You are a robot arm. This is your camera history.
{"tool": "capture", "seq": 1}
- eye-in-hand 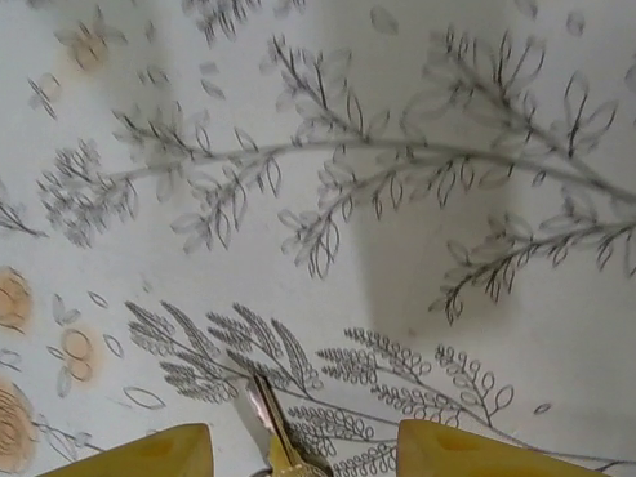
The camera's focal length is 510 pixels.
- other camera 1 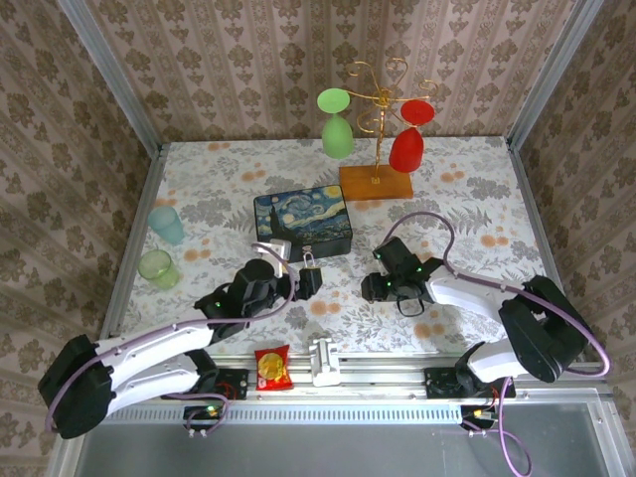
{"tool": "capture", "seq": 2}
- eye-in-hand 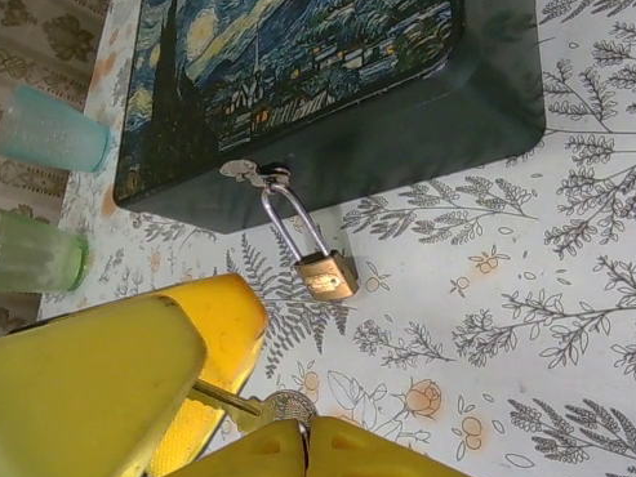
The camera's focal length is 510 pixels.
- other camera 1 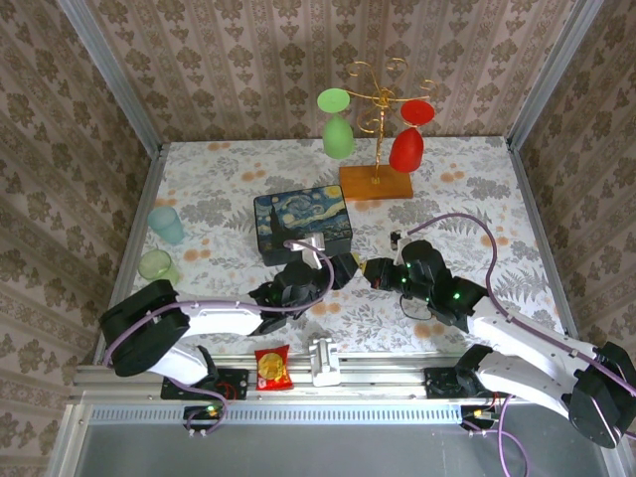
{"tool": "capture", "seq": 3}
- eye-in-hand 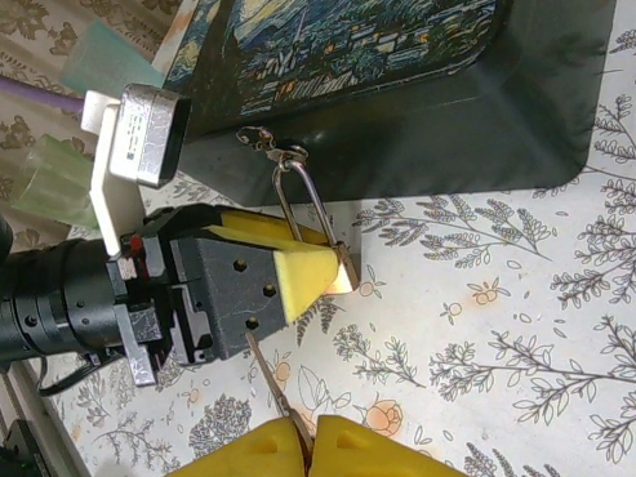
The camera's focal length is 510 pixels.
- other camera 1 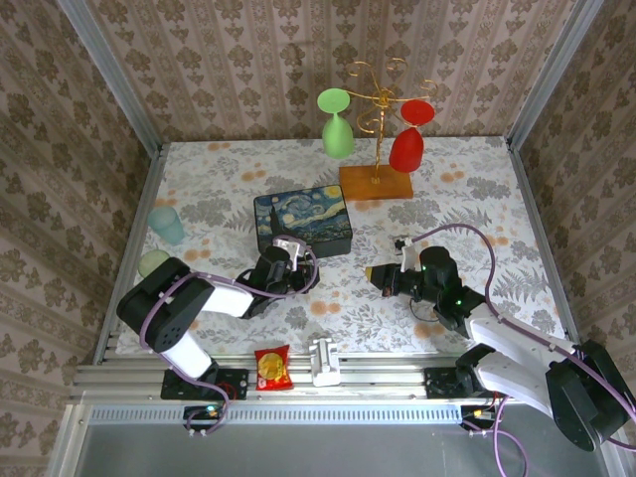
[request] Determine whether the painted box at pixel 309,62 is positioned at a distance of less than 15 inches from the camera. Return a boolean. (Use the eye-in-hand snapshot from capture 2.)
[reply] True
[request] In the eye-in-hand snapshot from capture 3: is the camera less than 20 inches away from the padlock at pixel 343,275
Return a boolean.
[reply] True
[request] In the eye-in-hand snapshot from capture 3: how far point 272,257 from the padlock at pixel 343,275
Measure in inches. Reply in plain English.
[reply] The distance from point 272,257 to the padlock at pixel 343,275 is 1.9 inches.
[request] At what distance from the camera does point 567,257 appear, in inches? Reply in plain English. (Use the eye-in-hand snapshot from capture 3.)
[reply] Looking through the camera, point 567,257 is about 7.7 inches away.
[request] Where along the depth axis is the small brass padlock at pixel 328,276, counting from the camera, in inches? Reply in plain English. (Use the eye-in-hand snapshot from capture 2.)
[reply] The small brass padlock at pixel 328,276 appears at a camera distance of 10.6 inches.
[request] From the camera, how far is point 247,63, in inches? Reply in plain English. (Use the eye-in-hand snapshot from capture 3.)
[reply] The estimated depth of point 247,63 from the camera is 10.1 inches.
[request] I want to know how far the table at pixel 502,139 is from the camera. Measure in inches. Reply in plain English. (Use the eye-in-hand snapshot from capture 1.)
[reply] The distance between the lens and the table at pixel 502,139 is 3.6 inches.
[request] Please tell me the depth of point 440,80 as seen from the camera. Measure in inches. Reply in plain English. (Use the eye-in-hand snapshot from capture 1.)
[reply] The picture puts point 440,80 at a depth of 3.7 inches.
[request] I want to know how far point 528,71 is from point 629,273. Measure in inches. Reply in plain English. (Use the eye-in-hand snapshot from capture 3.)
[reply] The 3D distance between point 528,71 and point 629,273 comes to 3.1 inches.
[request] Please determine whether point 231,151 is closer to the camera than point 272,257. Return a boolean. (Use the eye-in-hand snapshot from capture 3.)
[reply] False
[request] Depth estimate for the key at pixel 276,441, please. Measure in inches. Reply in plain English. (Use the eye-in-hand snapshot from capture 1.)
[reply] Seen from the camera, the key at pixel 276,441 lies at a depth of 4.3 inches.
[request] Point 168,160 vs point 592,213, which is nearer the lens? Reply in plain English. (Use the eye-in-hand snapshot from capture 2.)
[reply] Of point 168,160 and point 592,213, nearest the camera position is point 592,213.
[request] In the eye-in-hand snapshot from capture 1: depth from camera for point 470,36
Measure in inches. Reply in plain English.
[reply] Looking through the camera, point 470,36 is about 3.6 inches away.
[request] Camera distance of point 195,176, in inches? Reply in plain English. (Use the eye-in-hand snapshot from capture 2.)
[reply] The distance from the camera to point 195,176 is 10.3 inches.
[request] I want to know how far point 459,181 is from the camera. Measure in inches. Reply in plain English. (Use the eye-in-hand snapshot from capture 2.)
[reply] The camera sees point 459,181 at a depth of 9.9 inches.
